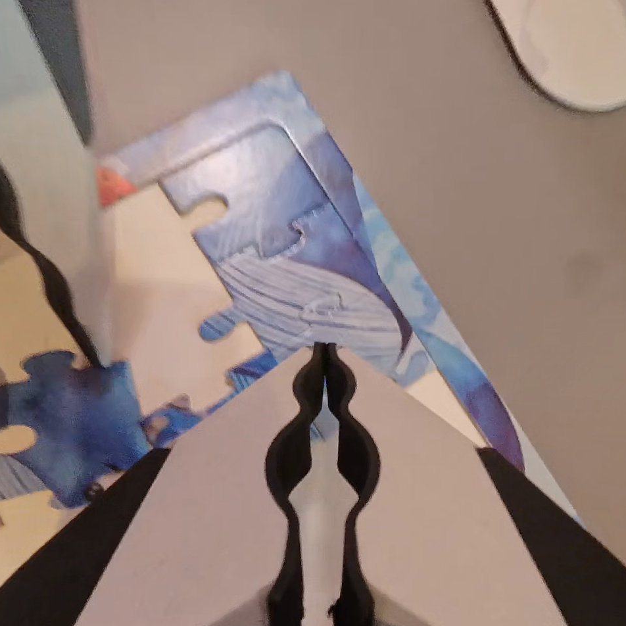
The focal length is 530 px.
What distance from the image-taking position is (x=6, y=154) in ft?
0.392

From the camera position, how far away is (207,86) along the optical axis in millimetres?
201

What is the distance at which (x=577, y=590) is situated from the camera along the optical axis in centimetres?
6.4

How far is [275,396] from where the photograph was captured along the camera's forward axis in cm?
10.7

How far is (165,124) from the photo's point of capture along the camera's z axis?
0.195 meters

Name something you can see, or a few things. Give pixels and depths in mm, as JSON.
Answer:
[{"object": "whale", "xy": [308, 260], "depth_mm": 187}]

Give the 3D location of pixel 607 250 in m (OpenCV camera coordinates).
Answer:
(0.111, -0.020, 0.204)

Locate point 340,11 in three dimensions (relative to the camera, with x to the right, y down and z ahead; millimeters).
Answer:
(11, -107, 217)

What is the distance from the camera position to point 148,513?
77 mm

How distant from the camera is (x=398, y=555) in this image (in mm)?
70

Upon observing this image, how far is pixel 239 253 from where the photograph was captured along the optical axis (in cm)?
18.5
